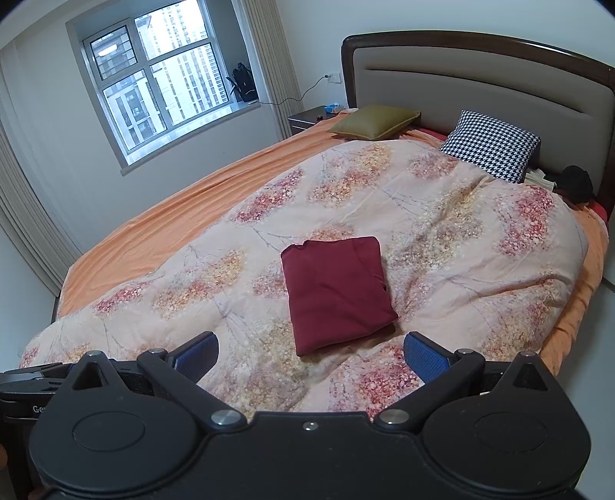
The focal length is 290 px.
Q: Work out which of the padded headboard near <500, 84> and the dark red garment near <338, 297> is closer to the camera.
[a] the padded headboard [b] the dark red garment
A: b
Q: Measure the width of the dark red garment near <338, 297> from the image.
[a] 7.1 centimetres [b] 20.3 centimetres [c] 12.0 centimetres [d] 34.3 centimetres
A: b
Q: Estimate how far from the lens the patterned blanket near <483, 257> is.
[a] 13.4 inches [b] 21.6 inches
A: b
